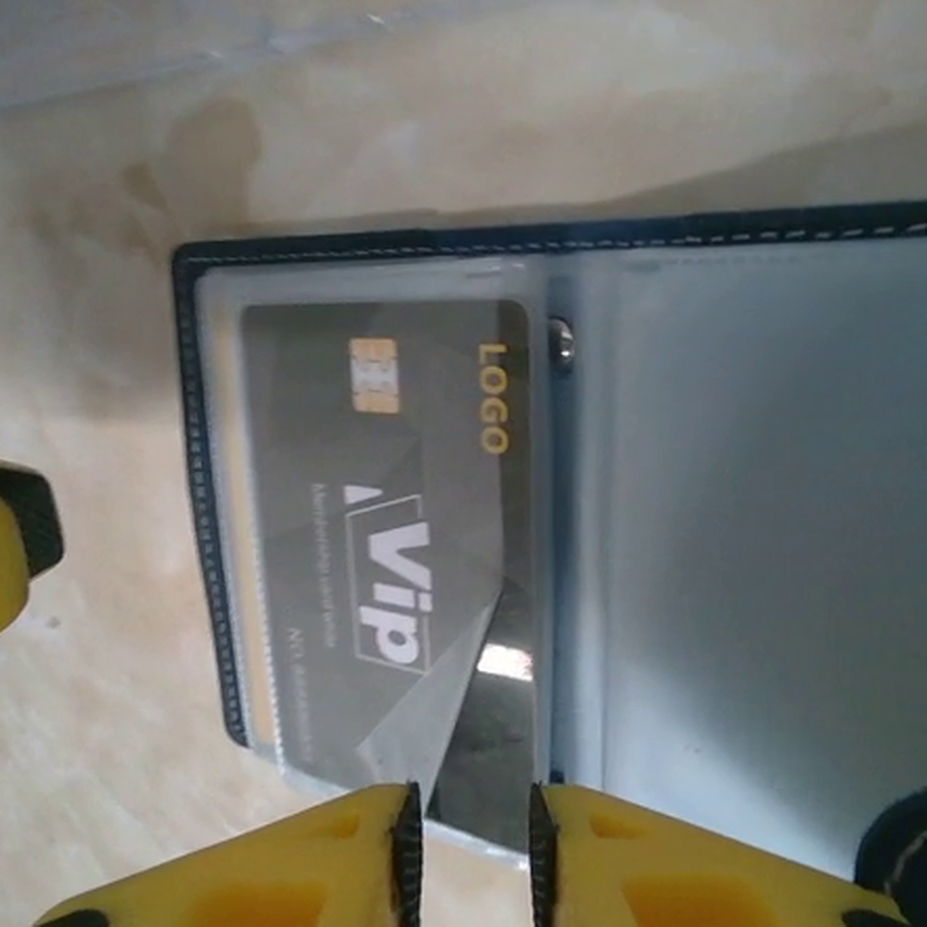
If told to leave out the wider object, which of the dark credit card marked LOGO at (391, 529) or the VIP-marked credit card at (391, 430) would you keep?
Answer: the dark credit card marked LOGO
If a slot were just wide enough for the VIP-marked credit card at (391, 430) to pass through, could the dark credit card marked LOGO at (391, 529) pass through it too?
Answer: yes
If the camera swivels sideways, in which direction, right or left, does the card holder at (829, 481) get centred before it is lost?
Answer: right
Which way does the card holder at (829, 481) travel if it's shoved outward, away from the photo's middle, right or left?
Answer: right
